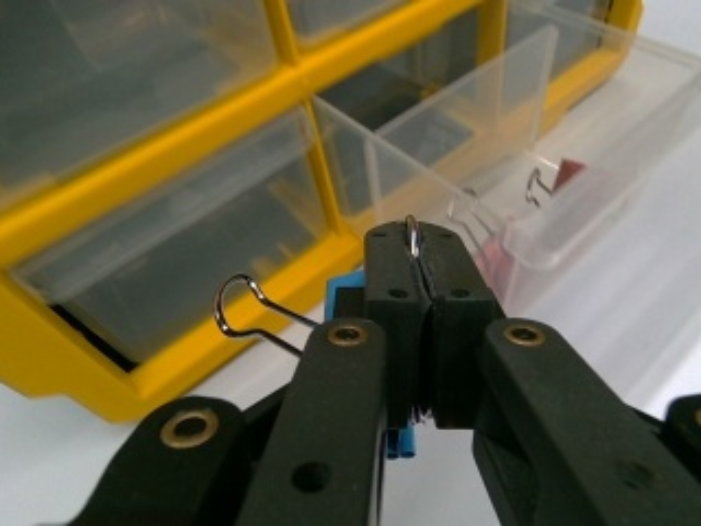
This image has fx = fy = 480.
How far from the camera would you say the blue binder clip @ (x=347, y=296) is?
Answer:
About 0.102 m
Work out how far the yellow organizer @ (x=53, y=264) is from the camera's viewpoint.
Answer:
About 0.160 m
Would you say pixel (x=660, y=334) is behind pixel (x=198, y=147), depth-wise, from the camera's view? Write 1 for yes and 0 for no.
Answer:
1
